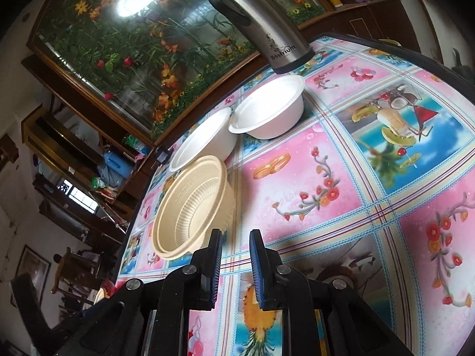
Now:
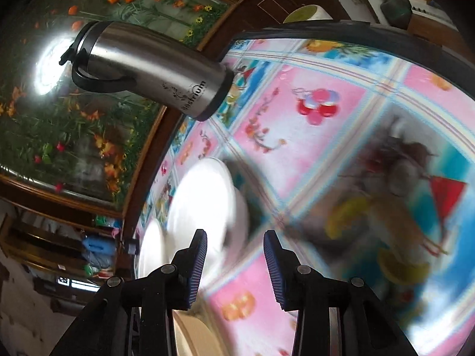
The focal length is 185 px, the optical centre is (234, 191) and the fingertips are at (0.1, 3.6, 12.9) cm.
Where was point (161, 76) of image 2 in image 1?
[267, 29]
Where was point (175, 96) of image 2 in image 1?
[271, 46]
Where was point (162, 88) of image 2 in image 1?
[265, 36]
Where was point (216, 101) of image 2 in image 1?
[296, 63]
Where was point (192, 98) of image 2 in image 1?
[282, 53]
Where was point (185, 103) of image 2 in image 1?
[275, 54]
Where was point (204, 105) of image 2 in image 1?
[286, 62]
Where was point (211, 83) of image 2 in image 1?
[297, 51]
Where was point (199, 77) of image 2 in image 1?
[291, 43]
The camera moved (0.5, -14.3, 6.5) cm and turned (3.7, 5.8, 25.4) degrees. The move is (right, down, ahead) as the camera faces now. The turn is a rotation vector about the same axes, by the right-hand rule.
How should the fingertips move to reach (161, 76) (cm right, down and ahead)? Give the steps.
Match in image 1: (267, 29)
Lens distortion: too large to triangulate
Depth by eye ≈ 23.3 cm
Right of the camera ≈ -11.4 cm
Down from the camera ≈ -18.1 cm
From the fingertips = (right, down, depth) − fingertips = (-11.4, -18.1, 23.3) − (0.1, 3.6, 12.9) = (-11.5, -21.7, 10.4) cm
Between the fingers? no
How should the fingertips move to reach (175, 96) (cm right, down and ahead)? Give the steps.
Match in image 1: (271, 46)
Lens distortion: too large to triangulate
Depth by eye ≈ 26.9 cm
Right of the camera ≈ -9.8 cm
Down from the camera ≈ -15.8 cm
From the fingertips = (right, down, depth) − fingertips = (-9.8, -15.8, 26.9) − (0.1, 3.6, 12.9) = (-9.9, -19.4, 14.0) cm
Between the fingers? no
